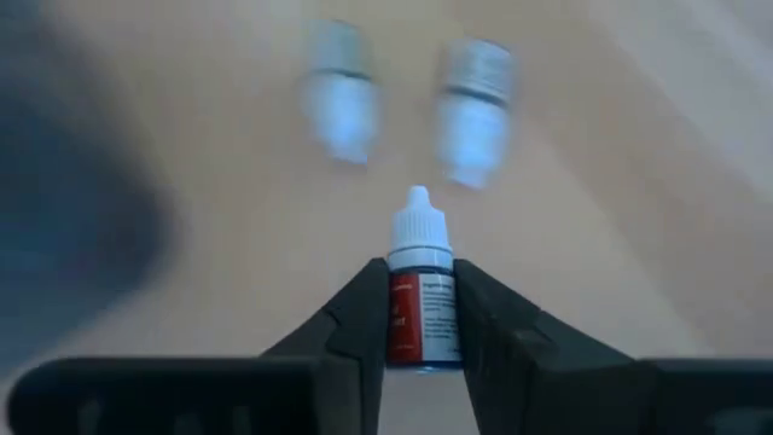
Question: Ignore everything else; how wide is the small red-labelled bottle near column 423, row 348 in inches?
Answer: 0.6 in

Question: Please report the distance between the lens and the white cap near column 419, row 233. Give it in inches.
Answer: 3.9 in

